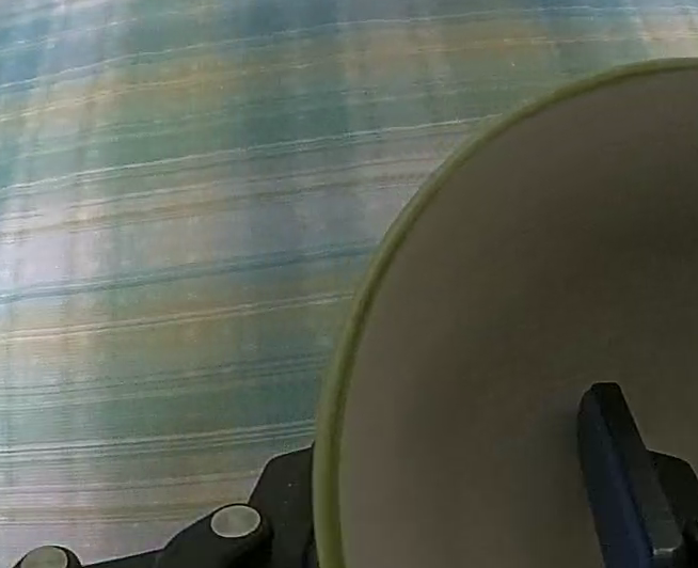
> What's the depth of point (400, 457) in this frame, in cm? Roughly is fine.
about 9 cm
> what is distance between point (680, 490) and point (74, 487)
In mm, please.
about 236 mm
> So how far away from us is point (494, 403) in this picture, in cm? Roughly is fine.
about 11 cm
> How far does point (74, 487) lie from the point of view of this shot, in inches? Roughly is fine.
about 10 in
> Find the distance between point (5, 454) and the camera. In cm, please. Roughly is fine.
about 25 cm
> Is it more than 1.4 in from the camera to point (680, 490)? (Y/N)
Y
